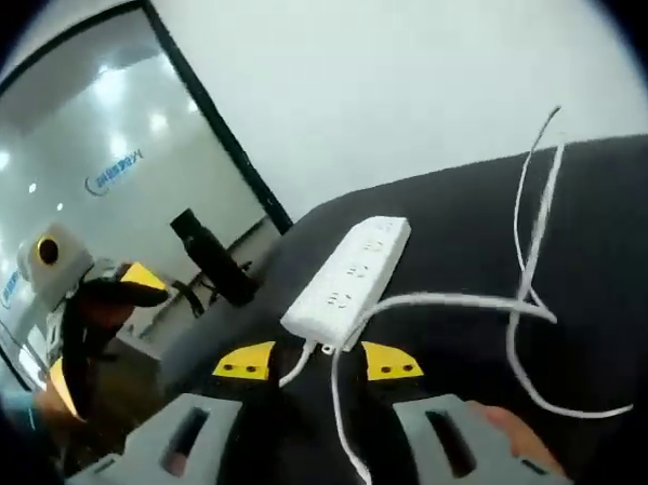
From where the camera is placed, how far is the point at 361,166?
0.57 meters

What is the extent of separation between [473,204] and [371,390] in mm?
316

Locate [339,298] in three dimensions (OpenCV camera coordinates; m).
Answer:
(0.016, 0.060, 0.239)

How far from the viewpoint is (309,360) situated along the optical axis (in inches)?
8.77

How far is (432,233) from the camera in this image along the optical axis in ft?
0.95

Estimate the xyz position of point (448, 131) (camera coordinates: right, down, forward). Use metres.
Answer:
(0.256, -0.227, 0.377)

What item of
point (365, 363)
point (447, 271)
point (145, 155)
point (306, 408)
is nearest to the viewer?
point (365, 363)

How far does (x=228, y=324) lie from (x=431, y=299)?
349 mm

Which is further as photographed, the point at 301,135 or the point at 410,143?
the point at 301,135

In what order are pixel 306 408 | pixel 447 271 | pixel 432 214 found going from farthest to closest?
pixel 432 214
pixel 447 271
pixel 306 408

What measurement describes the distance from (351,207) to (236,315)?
35.9 centimetres

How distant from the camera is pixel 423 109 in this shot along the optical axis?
1.238 feet

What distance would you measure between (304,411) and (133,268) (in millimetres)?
185

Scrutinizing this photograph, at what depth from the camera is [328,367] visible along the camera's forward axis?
20.2 centimetres

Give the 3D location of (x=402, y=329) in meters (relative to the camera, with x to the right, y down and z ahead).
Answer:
(0.074, 0.083, 0.195)

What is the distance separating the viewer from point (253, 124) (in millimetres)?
664

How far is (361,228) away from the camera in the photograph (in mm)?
339

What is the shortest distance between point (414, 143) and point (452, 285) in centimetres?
36.2

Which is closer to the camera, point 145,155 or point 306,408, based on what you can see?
point 306,408

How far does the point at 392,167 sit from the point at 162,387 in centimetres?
70.5

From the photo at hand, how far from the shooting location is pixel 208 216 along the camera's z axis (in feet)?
2.40

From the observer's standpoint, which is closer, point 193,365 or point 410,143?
point 193,365

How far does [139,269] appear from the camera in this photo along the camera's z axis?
117 millimetres
